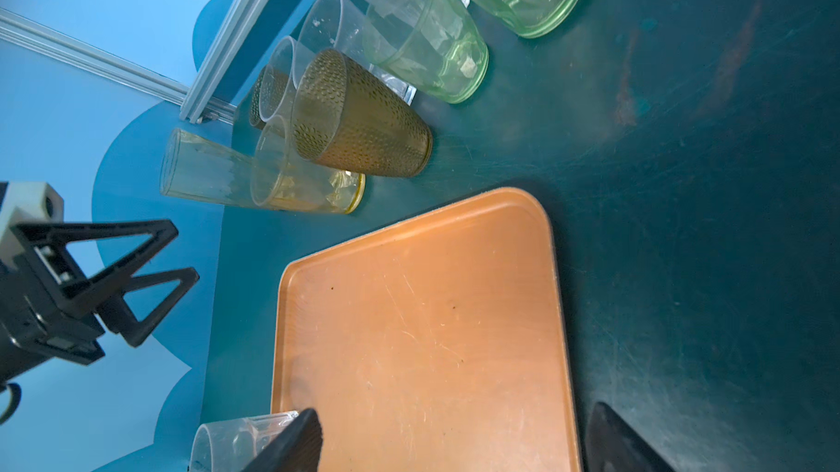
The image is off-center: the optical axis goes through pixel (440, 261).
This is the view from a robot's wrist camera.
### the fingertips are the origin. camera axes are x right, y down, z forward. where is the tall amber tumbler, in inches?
(-2.3, -4.9, 4.8)

